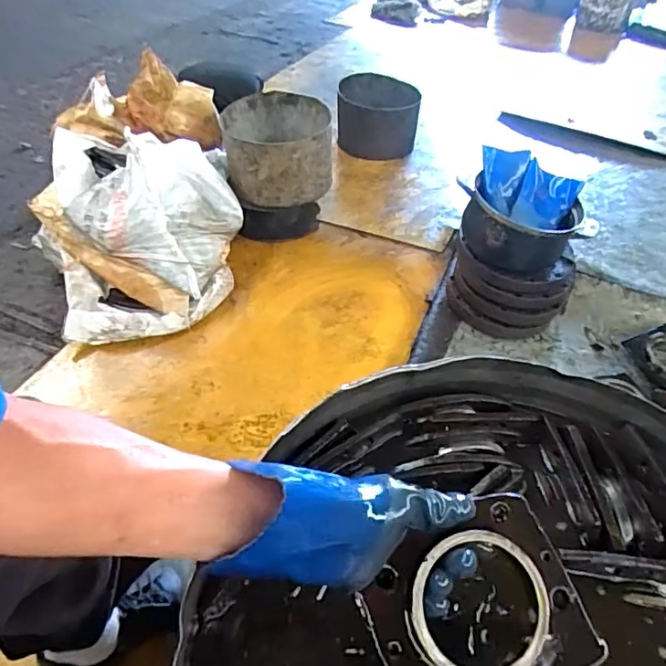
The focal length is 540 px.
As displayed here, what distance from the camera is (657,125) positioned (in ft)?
6.716

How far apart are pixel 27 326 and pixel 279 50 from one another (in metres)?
1.789

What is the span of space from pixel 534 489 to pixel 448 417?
0.392ft

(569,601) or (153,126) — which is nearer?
(569,601)

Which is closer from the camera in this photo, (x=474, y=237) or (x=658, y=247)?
(x=474, y=237)

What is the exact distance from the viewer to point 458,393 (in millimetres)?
639

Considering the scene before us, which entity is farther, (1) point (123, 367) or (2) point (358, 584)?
(1) point (123, 367)

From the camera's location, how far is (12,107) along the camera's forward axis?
6.024ft

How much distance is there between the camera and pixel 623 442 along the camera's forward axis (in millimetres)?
606

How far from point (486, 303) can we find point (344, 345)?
1.079 feet

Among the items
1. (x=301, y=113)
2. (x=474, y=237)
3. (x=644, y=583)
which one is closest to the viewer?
(x=644, y=583)

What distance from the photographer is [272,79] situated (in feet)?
7.316

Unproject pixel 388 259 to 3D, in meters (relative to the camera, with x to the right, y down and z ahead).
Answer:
(0.150, -0.196, 1.427)

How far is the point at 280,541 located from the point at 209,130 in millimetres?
1284

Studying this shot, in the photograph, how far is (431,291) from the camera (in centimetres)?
136.9

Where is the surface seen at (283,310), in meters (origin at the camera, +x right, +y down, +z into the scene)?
(-0.116, -0.056, 1.296)

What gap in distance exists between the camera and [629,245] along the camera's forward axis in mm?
1476

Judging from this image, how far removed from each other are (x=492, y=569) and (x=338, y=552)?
19.7 centimetres

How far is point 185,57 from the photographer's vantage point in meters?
2.527

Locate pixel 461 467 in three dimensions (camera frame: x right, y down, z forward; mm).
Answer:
(139, 143, 579)

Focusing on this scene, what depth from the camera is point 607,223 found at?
61.38 inches

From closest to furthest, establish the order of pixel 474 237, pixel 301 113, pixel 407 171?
pixel 474 237 → pixel 301 113 → pixel 407 171

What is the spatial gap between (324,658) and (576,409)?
1.278 feet
